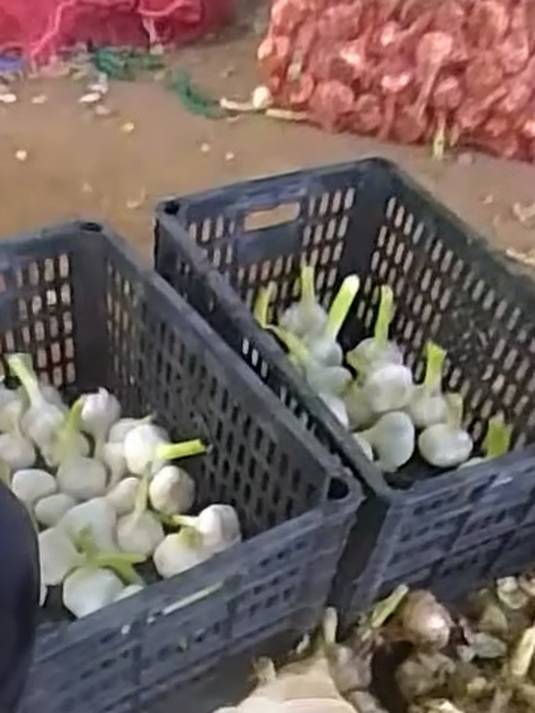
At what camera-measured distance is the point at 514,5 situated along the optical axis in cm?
143.8

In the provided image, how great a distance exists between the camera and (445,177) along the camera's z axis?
1.530 m

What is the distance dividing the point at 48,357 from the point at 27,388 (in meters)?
0.077

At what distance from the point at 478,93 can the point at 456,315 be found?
23.39 inches

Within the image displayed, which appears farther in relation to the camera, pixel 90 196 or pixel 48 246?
pixel 90 196

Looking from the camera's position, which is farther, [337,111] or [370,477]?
[337,111]

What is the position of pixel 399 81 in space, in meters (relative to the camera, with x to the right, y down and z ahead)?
(0.194, -0.409, 1.412)

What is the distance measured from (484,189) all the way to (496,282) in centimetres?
63.3

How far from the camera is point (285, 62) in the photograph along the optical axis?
1.455m

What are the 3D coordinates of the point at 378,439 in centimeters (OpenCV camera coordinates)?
(11.8, 9.2, 92.0)

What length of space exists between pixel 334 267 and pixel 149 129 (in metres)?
0.594

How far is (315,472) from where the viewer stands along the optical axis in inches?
26.06

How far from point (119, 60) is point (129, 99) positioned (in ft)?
0.367

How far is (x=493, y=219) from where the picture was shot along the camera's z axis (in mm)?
1434

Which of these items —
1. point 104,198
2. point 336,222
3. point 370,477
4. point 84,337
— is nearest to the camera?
point 370,477

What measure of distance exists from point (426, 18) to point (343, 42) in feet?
0.419

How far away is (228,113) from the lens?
5.124ft

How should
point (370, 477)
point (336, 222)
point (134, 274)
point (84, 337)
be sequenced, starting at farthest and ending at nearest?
point (336, 222) → point (84, 337) → point (134, 274) → point (370, 477)

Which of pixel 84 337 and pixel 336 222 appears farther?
pixel 336 222

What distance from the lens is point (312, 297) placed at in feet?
3.513

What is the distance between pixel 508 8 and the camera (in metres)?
1.433

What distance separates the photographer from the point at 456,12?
1.436 m

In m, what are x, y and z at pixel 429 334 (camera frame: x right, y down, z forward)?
(0.181, -0.019, 1.003)
